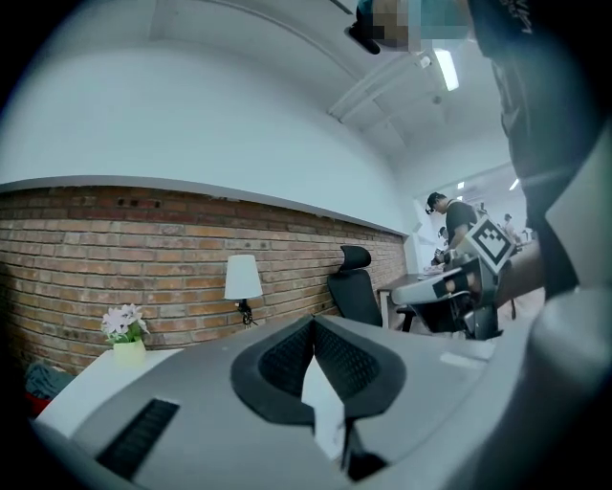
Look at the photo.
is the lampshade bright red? no, it's white
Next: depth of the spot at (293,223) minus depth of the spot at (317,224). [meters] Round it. approximately -0.14 metres
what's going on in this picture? a gripper with dark jaws is in front of a room with a brick wall, a lamp, some flowers, an office chair and a few people off to the right.
